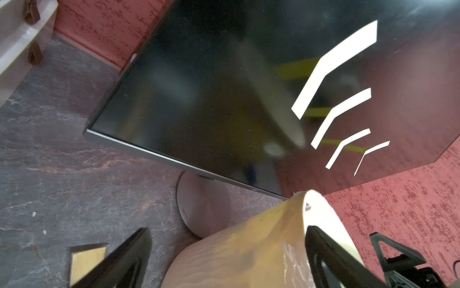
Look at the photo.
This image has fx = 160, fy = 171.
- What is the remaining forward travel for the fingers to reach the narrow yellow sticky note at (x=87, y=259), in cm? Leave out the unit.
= 8.0
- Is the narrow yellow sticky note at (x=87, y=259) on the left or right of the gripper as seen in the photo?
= left
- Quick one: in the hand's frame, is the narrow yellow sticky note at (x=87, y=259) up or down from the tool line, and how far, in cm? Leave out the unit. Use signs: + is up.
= -16.9
